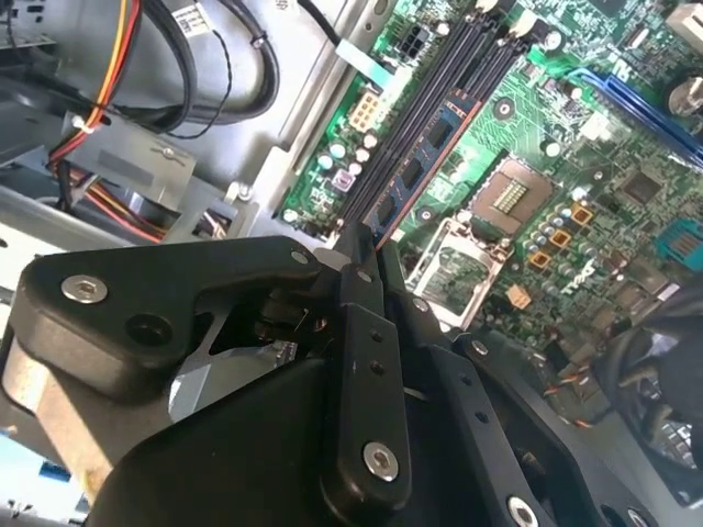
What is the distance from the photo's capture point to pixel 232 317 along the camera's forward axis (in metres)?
0.102

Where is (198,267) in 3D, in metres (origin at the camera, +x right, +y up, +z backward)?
(-0.031, -0.001, -0.087)

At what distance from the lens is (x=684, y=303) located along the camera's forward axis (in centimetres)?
23.9

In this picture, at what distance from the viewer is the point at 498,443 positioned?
0.076m

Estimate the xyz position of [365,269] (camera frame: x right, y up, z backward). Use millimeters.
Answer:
(4, -2, -128)

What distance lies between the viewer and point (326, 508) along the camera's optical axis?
6.0 cm

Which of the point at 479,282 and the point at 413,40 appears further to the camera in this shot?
the point at 479,282

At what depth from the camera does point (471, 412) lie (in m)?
0.079

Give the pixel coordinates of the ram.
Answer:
(423, 165)

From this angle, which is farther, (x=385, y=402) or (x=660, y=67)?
(x=660, y=67)

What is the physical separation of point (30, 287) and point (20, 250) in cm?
6.9

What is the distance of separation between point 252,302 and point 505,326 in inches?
10.23

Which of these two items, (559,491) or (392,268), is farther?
(392,268)

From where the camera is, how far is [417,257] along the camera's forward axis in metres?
0.286

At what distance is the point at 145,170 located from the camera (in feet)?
0.695

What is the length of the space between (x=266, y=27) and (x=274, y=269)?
7.18 inches

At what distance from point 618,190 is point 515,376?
21.2cm

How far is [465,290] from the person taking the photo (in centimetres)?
30.1
